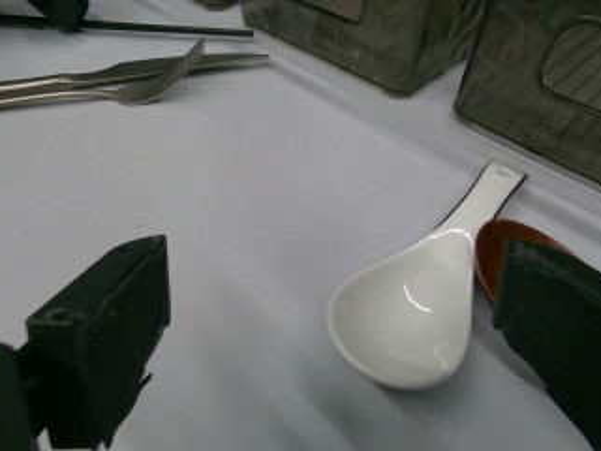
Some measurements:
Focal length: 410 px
camera depth of the white spoon at (417, 305) ... 13.9 centimeters.
point (269, 192) range from camera ... 18.5 centimeters.
point (320, 318)–the white spoon at (417, 305) distance ... 3.4 centimeters.
point (500, 160) depth value ... 19.8 centimeters.
larger camera distance point (472, 421) or point (132, 280) ... Point (472, 421).
depth reading for point (320, 318) ... 14.4 centimeters.
farther item, point (438, 346) vs point (145, 123) ... Point (145, 123).
